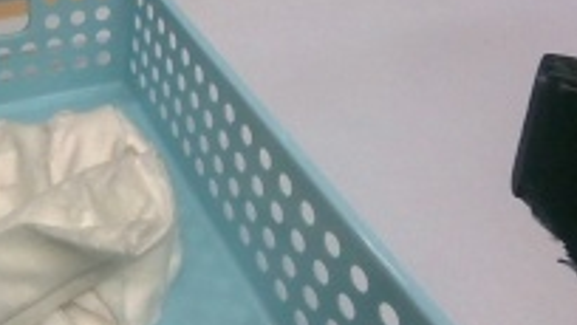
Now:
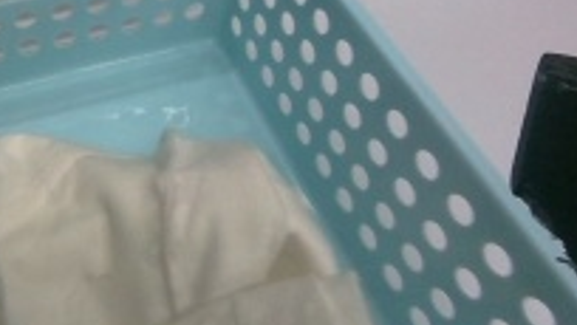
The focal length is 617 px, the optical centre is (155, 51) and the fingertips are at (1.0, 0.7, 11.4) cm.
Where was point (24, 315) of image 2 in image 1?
out of view
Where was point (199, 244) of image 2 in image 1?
[68, 150]
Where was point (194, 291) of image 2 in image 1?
[64, 174]
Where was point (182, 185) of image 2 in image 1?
[62, 122]
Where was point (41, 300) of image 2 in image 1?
out of view
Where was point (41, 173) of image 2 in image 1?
out of view
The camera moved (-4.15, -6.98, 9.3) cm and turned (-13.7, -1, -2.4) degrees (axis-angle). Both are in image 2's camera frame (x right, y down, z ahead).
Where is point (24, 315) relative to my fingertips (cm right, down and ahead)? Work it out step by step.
In image 1: out of view, so can't triangulate
Estimated depth ≈ 15.7 cm
Right of the camera = (x − centre x) × depth ÷ focal length = (24 − 155) × 15.7 ÷ 617 = -3.3 cm
Down from the camera = (y − centre y) × depth ÷ focal length = (315 − 51) × 15.7 ÷ 617 = 6.7 cm
From the fingertips = (right, down, depth) − fingertips = (-3.3, 6.7, 15.7) − (1.0, 0.7, 11.4) = (-4.3, 6.0, 4.3) cm
Between the fingers? no
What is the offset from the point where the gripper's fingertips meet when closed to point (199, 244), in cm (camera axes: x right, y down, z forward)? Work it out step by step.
In image 1: (68, 150)
Lens distortion: small
With the camera's turn undone = (68, 150) rotated by (13.7, 1, 2.4) degrees = (79, -2)
Parallax in y = -2 − 244 = -246 px
Pixels from centre = -2 − 51 = -53 px
Depth = (focal length × move down − pixels from centre × move ahead) ÷ parallax = (617 × (-6.98) − (-53) × 9.3) ÷ (-246) = (-4306.66 − (-492.9)) ÷ (-246) = -3813.76 ÷ (-246) = 15.5 cm
Right of the camera = (x − centre x) × depth ÷ focal length = (199 − 155) × 15.5 ÷ 617 = 1.1 cm
Down from the camera = (y − centre y) × depth ÷ focal length = (244 − 51) × 15.5 ÷ 617 = 4.8 cm
From the fingertips = (right, down, depth) − fingertips = (1.1, 4.8, 15.5) − (1.0, 0.7, 11.4) = (0.1, 4.1, 4.1) cm
Between the fingers? no
